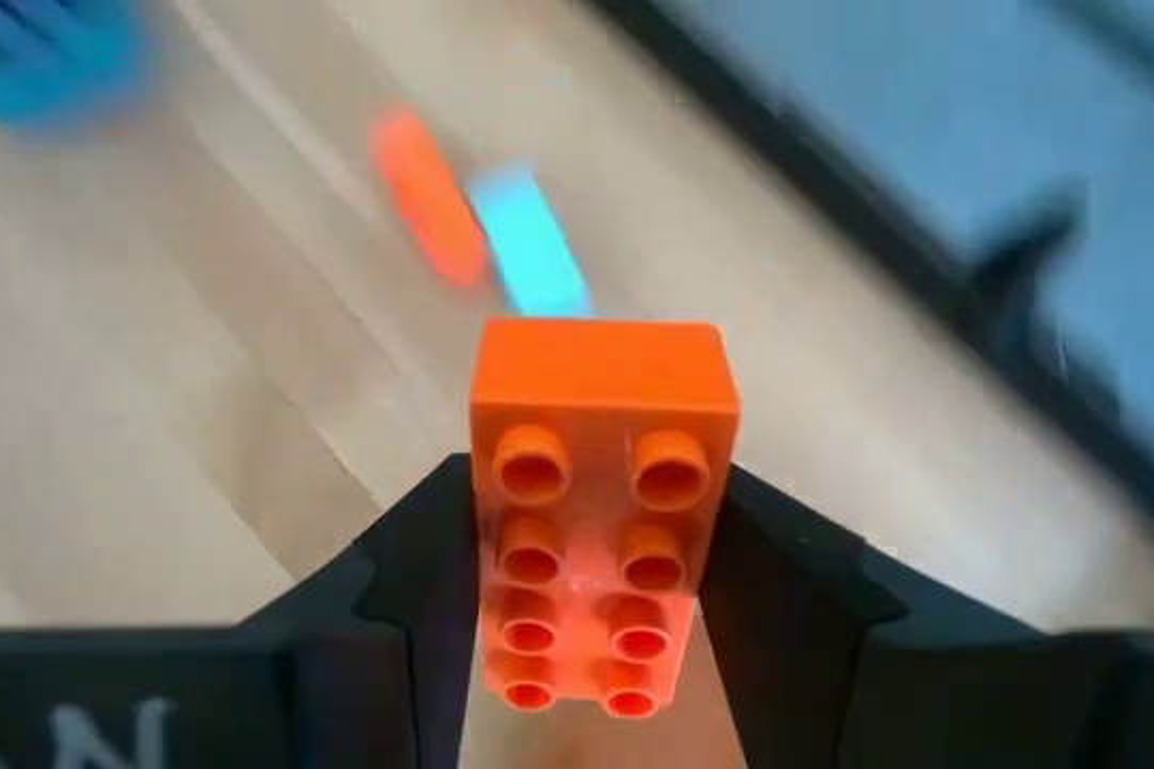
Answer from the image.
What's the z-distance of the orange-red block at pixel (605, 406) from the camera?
78 millimeters
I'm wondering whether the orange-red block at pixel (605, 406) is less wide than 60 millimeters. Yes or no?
yes
